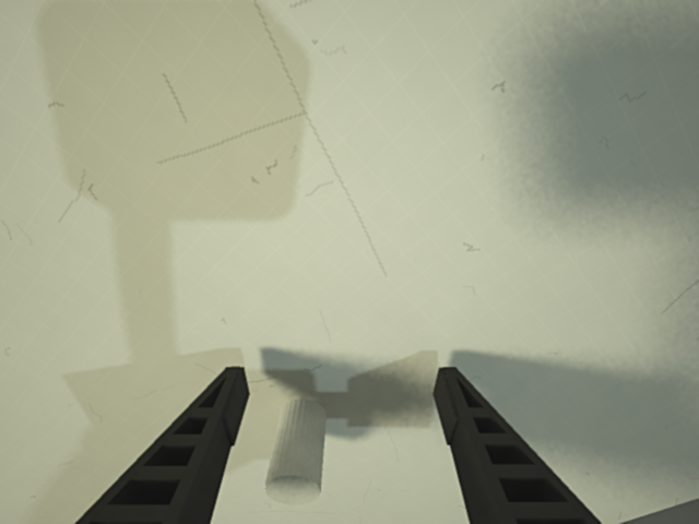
The axial distance from the jaws to point 577,317 is 0.4 inches.
The axial distance from the jaws to point 223,336 is 0.5 inches.
The axial distance from the jaws to point 690,33 is 0.5 inches.
The lateral correction needed for the cap is to the left.
The TCP, moving up or down in the tool frame to center on the cap, needs to go 0.9 inches down.
